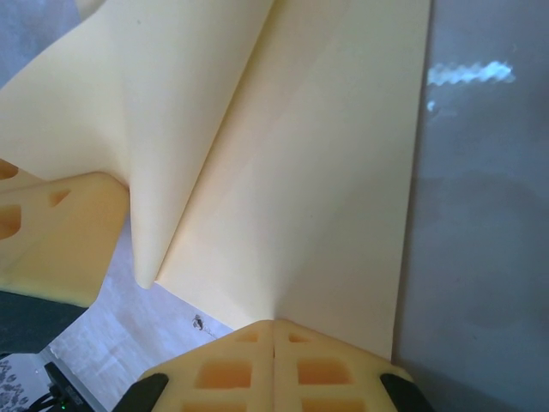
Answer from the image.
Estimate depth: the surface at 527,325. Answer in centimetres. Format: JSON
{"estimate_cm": 5.1}
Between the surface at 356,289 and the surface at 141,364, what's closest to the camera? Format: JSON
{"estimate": "surface at 356,289"}
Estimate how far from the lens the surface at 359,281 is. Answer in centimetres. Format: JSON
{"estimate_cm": 6.8}
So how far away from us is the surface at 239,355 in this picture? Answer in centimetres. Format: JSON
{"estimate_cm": 7.0}
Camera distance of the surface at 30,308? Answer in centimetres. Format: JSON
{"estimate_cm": 8.1}
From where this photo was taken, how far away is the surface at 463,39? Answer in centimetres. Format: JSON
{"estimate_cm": 4.3}
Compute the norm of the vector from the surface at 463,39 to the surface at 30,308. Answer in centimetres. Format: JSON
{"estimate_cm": 10.3}
